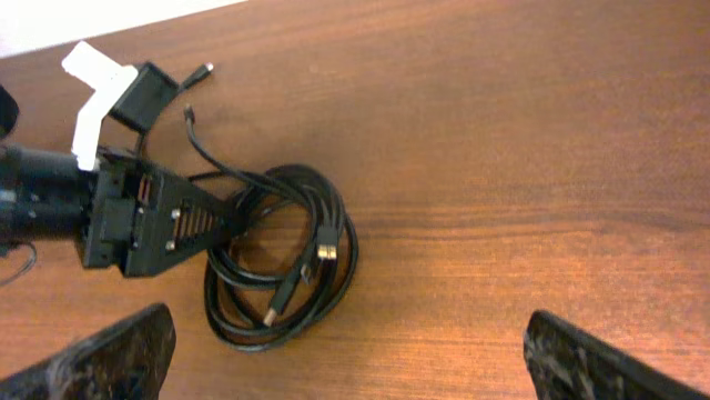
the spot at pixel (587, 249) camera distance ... 9.3 in
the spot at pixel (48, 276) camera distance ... 13.6 in
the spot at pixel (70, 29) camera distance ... 24.6 in
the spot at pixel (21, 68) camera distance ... 25.0 in
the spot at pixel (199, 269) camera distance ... 12.0 in
